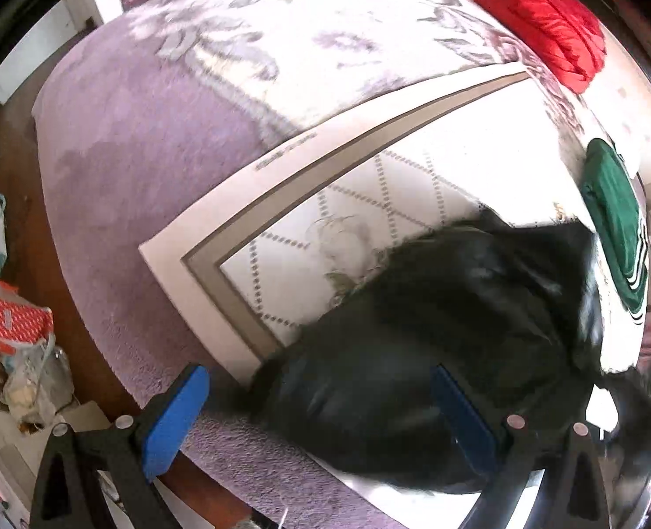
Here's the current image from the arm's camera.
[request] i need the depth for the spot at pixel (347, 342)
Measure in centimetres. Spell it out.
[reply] Nineteen centimetres.
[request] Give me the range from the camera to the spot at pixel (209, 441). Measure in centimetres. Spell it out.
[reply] Seventeen centimetres.
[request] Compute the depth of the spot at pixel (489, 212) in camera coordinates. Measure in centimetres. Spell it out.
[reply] Twenty-five centimetres.
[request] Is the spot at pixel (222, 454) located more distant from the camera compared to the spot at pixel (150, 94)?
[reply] No.
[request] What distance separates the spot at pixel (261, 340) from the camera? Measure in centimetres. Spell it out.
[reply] Nineteen centimetres.
